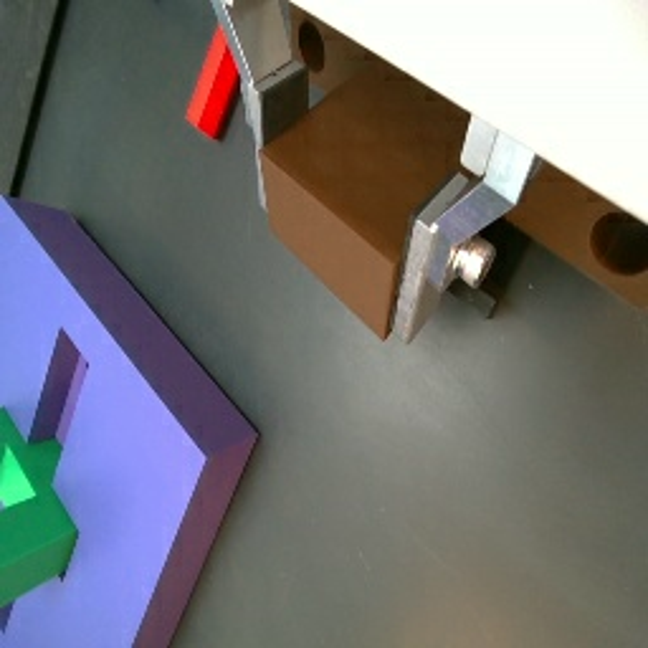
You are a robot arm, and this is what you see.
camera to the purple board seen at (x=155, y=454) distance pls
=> Around 22.3 cm
